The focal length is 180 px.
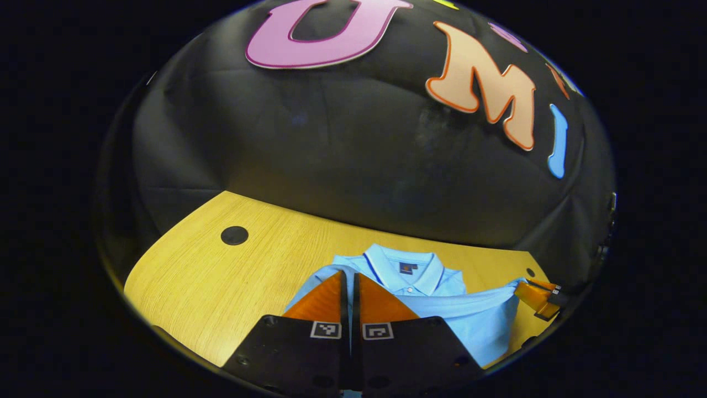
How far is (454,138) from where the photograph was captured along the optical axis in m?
0.258

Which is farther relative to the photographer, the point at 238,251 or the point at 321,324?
the point at 238,251

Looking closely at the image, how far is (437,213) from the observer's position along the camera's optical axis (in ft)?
1.082

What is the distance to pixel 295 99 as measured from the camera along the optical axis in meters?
0.246

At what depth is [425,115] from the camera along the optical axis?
24.6 centimetres

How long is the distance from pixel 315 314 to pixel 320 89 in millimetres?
333

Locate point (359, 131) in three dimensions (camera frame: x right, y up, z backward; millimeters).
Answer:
(9, 136, -270)

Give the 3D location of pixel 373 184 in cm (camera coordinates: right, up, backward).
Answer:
(3.3, 4.1, -31.2)

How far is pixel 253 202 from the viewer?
1.108ft

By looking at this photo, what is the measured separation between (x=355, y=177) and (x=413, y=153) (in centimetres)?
11.2

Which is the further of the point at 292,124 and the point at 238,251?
the point at 292,124

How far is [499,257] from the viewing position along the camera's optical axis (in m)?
0.333

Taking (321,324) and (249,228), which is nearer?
(321,324)

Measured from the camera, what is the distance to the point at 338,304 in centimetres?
9.0

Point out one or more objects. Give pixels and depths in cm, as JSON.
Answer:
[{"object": "collar", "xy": [406, 271], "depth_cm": 25.7}, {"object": "counter", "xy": [221, 287], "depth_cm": 15.2}]

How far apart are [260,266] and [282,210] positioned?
0.155 meters

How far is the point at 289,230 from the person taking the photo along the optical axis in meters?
0.292

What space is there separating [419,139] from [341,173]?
0.153 metres
